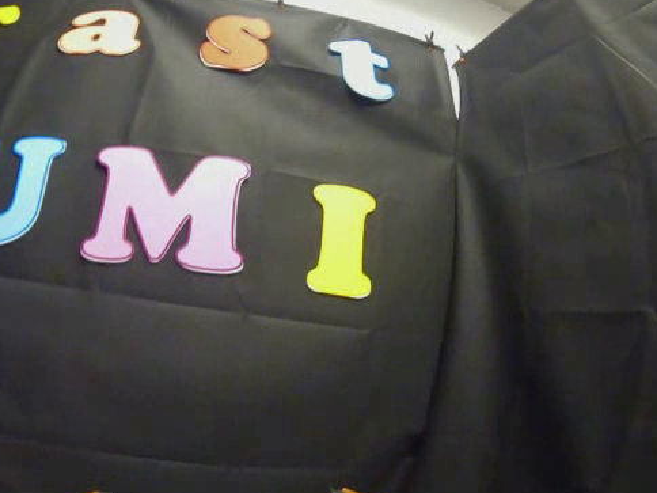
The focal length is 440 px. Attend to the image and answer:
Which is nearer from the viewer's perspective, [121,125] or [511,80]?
[121,125]

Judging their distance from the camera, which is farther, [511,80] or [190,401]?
[511,80]

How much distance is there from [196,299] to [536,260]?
0.806 meters

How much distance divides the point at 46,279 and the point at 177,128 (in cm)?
52.0

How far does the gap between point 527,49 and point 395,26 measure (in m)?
0.551

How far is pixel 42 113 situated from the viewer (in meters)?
0.876

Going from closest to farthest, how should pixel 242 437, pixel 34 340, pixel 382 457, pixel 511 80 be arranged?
1. pixel 34 340
2. pixel 242 437
3. pixel 382 457
4. pixel 511 80

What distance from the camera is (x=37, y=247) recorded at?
0.805 meters

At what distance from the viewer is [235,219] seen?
99.8 cm

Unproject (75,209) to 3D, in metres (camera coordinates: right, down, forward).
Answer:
(-0.555, -0.110, 0.859)

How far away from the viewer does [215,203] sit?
98.9 cm

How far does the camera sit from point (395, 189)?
46.62 inches

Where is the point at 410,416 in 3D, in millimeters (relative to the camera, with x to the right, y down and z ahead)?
(235, 493, 1054)

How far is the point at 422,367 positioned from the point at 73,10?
155.1cm

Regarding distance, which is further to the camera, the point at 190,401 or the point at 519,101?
the point at 519,101

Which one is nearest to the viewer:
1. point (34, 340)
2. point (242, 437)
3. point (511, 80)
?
point (34, 340)

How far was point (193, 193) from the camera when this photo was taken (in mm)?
976

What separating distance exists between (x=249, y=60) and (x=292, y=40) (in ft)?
0.605

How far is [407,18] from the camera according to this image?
1.491 m

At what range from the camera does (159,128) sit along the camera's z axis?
0.985 metres

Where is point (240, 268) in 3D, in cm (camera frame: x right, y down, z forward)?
(-19.6, 5.5, 97.1)

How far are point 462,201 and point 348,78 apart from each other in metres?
0.525

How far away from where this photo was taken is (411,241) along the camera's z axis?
116.3 cm
